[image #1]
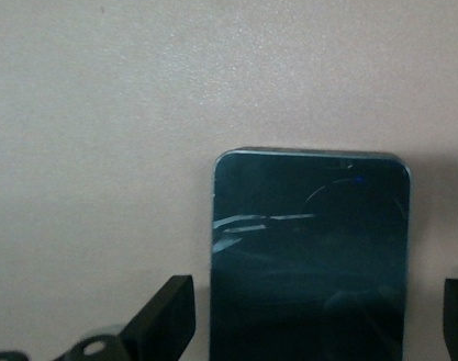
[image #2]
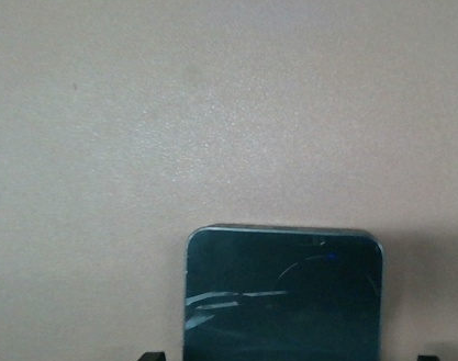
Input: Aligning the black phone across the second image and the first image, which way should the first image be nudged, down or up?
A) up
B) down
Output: B) down
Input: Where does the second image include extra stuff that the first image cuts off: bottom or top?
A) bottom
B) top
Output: B) top
